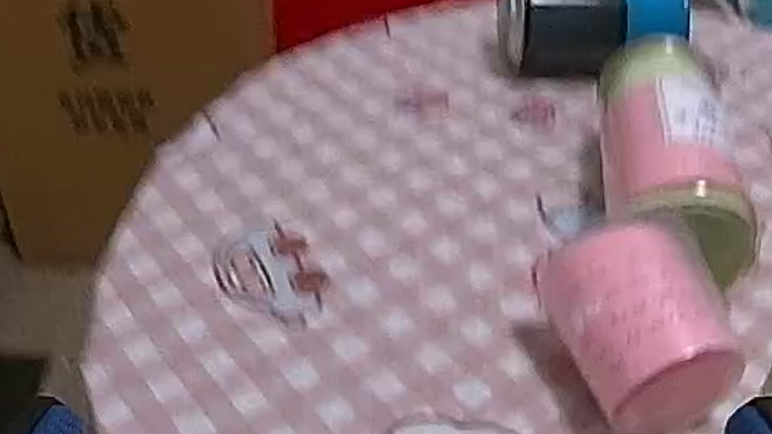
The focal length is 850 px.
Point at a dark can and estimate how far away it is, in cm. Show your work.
Position in the image: (566, 26)
Endpoints: (498, 25), (690, 20)
Apparent size = sqrt((690 - 498)^2 + (25 - 20)^2) = 192 px
Physical size: about 11.9 cm
Depth = focal length * physical size / apparent size = 850 * 11.9 / 192 = 52.7 cm
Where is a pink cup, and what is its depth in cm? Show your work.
Position in the image: (635, 306)
Endpoints: (575, 363), (715, 286)
Apparent size = sqrt((715 - 575)^2 + (363 - 286)^2) = 160 px
Physical size: about 6.0 cm
Depth = focal length * physical size / apparent size = 850 * 6.0 / 160 = 31.9 cm
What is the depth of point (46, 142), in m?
1.23
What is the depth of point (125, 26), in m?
1.13
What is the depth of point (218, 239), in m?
0.40
